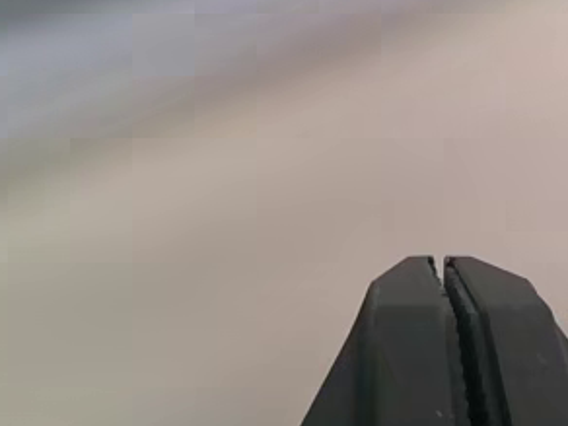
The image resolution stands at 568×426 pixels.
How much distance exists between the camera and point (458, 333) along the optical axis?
0.075 metres

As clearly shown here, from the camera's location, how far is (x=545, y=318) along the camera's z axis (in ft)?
0.235

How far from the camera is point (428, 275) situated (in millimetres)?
83

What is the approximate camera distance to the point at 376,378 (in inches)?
2.60

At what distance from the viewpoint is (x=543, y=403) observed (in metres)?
0.063

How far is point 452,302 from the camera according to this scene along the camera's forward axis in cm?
7.9

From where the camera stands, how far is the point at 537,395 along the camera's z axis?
0.064 metres

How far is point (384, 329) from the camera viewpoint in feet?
0.233

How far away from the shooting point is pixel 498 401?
0.213 ft
